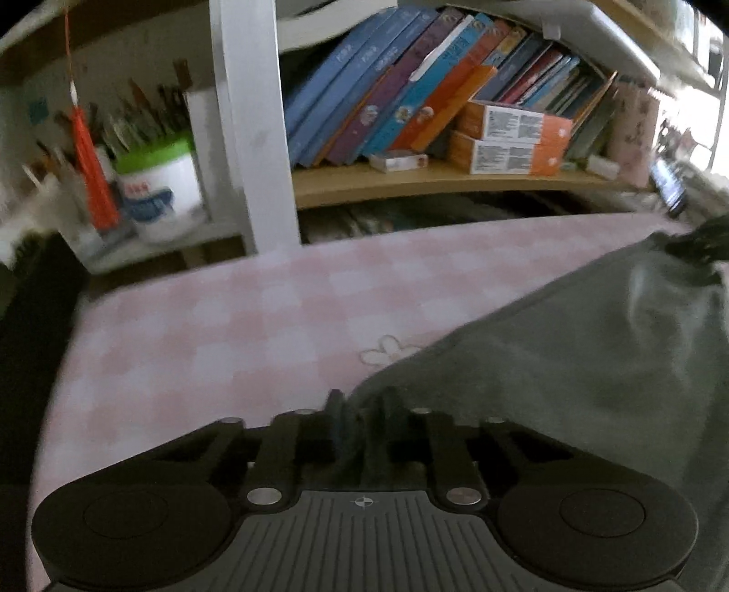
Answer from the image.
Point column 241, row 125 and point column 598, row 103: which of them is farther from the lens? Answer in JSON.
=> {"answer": "point column 598, row 103"}
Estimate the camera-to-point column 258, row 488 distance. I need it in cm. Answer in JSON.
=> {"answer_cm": 6.1}
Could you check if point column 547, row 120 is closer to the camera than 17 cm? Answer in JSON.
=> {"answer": false}
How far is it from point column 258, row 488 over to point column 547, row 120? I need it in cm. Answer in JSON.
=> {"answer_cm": 41.9}
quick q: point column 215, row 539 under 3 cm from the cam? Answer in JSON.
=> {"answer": false}
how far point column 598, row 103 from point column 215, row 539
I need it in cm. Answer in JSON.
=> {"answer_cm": 60.0}
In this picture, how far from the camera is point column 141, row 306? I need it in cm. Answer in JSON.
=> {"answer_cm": 22.9}
